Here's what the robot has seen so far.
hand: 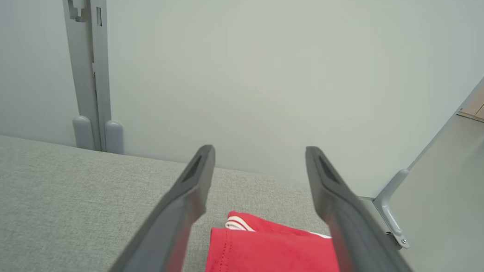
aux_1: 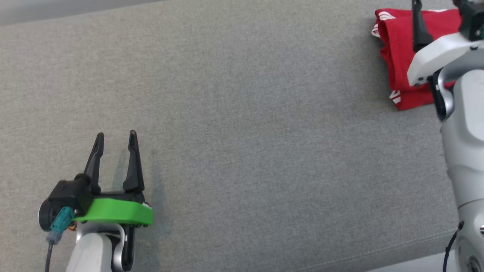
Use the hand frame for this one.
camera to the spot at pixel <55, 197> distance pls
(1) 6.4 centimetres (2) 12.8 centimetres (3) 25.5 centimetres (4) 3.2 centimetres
3

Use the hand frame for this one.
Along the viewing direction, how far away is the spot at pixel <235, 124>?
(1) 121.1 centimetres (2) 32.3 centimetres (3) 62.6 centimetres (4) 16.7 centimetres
3

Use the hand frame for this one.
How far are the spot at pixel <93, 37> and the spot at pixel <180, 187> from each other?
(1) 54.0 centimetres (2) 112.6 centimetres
1

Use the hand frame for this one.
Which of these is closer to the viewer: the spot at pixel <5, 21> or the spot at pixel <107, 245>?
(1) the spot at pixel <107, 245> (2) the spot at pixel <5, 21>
1

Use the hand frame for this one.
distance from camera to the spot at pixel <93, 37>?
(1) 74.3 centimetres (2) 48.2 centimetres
2

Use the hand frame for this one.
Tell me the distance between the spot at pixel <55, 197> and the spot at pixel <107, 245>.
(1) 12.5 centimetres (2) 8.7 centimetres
2

